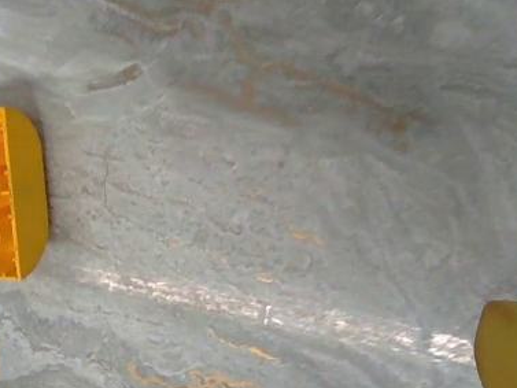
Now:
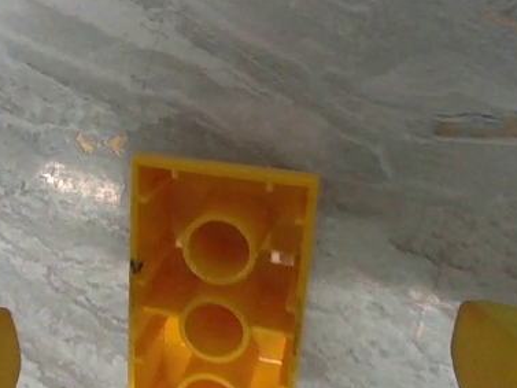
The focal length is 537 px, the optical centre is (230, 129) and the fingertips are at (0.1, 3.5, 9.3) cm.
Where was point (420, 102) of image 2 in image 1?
[80, 76]
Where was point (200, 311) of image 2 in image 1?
out of view
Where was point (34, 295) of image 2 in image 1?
out of view
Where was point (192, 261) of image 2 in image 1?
out of view
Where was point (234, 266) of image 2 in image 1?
out of view
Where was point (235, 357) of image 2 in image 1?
out of view
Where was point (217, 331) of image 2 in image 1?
out of view
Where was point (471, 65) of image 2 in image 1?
[95, 54]
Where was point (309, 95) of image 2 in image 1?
[35, 83]
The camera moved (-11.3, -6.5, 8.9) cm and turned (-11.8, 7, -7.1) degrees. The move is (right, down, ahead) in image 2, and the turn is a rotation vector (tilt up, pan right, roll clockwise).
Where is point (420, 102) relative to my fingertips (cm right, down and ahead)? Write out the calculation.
Match in image 1: (80, 76)
Lens distortion: small
Corrected for the turn = (80, 76) rotated by (11.8, -7, 7.1) degrees = (13, -69)
Parallax in x = 13 - 420 = -407 px
Pixels from centre = 13 - 230 = -217 px
Depth = (focal length × move right - pixels from centre × move ahead) / parallax = (537 × (-11.3) - (-217) × 8.9) / (-407) = (-6068.1 - (-1931.3)) / (-407) = -4136.8 / (-407) = 10.2 cm
Right of the camera = (x - centre x) × depth / focal length = (420 - 230) × 10.2 / 537 = 3.6 cm
Down from the camera = (y - centre y) × depth / focal length = (102 - 129) × 10.2 / 537 = -0.5 cm
Offset = (right, down, depth) - fingertips = (3.6, -0.5, 10.2) - (0.1, 3.5, 9.3) = (3.5, -4.0, 0.9) cm
Between the fingers? no
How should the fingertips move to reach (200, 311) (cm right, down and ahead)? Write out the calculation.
Match in image 1: out of view, so can't triangulate
Estimated depth ≈ 9.9 cm
Right of the camera = (x - centre x) × depth / focal length = (200 - 230) × 9.9 / 537 = -0.6 cm
Down from the camera = (y - centre y) × depth / focal length = (311 - 129) × 9.9 / 537 = 3.4 cm
Offset = (right, down, depth) - fingertips = (-0.6, 3.4, 9.9) - (0.1, 3.5, 9.3) = (-0.7, -0.1, 0.6) cm
Between the fingers? maybe
